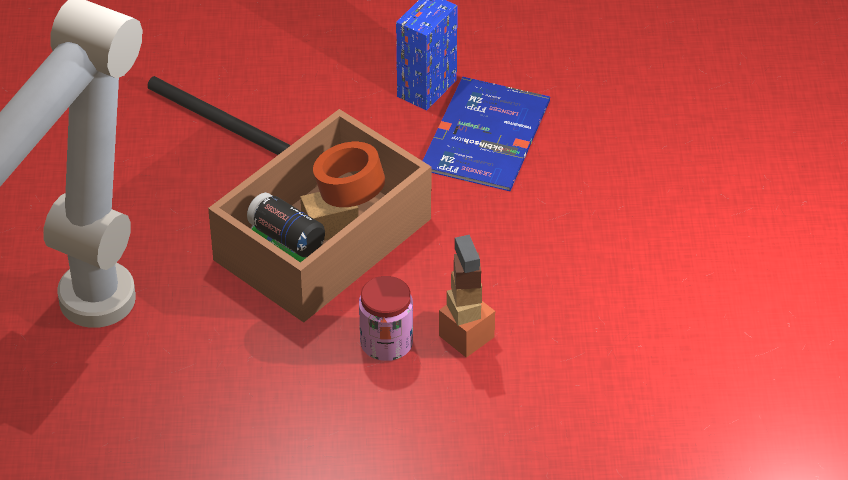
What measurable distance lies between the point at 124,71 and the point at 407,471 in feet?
2.357

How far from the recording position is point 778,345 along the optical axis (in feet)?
12.079

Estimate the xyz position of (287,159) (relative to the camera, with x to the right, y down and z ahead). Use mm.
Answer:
(-218, -129, 3804)

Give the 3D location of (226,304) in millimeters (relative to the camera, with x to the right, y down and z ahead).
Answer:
(-311, 101, 3742)

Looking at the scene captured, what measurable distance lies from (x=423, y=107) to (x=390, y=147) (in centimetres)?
24.8

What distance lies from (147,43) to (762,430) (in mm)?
1315

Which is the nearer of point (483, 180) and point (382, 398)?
point (382, 398)

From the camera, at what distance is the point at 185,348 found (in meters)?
3.680

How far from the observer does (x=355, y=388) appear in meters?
3.624

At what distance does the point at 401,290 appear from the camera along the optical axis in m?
3.607

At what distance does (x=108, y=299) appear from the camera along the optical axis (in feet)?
12.147

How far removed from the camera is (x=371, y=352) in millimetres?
3650

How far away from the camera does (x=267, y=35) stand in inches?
164.32

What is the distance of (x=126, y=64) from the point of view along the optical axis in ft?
11.317

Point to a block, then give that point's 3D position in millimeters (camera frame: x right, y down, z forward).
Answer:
(467, 332), at (66, 141, 3624)

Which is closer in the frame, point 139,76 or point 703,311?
point 703,311

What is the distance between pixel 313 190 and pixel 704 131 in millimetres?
669
